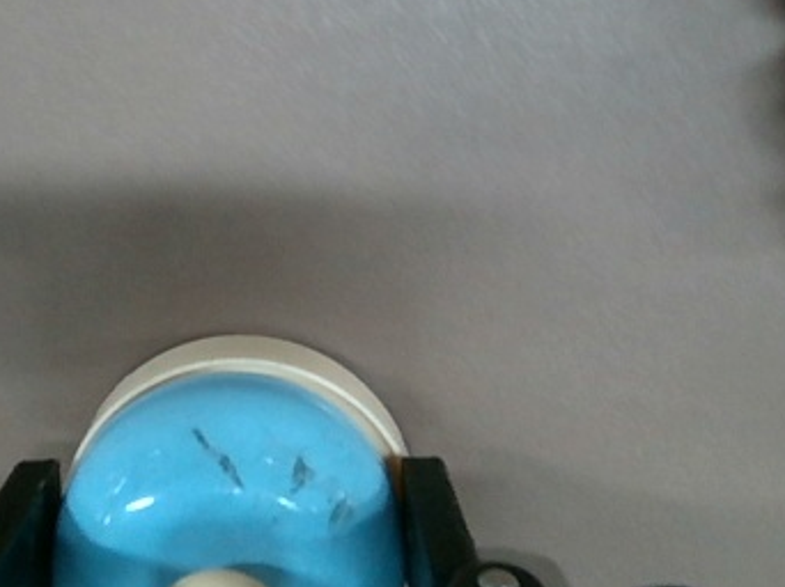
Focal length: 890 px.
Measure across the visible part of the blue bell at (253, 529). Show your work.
Actual size ≈ 5.3 cm
Opposite edges: (58, 529), (398, 529)
Size in pixels = 398 - 58 = 340 px
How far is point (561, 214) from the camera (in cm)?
16.2
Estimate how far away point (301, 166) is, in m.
0.16
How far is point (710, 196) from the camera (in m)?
0.16
